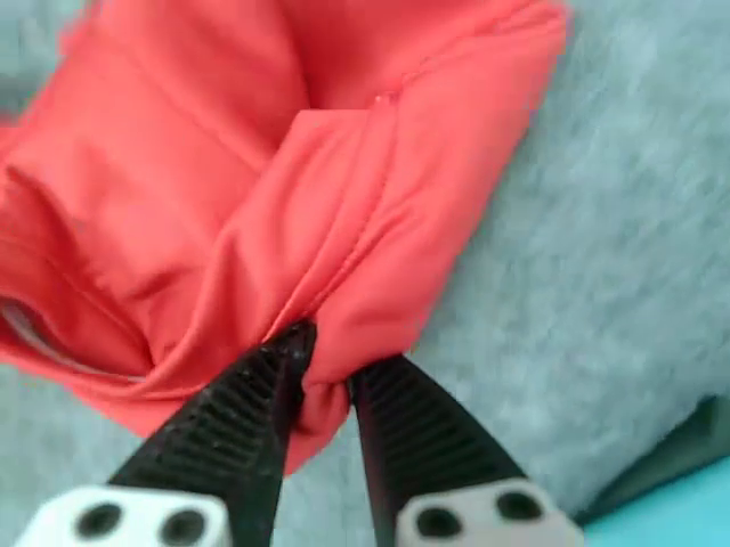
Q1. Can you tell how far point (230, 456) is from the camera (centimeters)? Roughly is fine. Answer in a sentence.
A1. Point (230, 456) sits 9 cm from the camera.

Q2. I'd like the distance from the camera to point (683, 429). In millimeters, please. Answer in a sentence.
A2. In this image, the depth of point (683, 429) is roughly 184 mm.

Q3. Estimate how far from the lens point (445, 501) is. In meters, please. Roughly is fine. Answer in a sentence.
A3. Point (445, 501) has a depth from the camera of 0.08 m.

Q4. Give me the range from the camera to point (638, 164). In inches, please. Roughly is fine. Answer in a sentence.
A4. The range from the camera to point (638, 164) is 6 in.

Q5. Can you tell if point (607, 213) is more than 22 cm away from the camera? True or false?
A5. False.

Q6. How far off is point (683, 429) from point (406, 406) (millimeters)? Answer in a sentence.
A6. Between point (406, 406) and point (683, 429), the distance is 136 mm.

